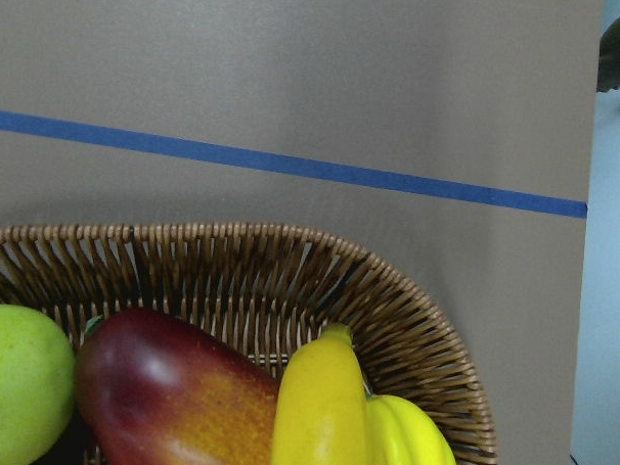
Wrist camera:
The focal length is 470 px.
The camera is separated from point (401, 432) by 0.183 meters.
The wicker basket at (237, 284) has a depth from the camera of 0.234 meters.
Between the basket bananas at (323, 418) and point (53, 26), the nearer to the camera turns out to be the basket bananas at (323, 418).
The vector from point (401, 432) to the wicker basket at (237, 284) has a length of 0.102 meters.
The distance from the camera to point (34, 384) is 0.181 meters.
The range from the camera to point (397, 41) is 0.276 meters.
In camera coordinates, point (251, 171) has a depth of 0.260 meters.
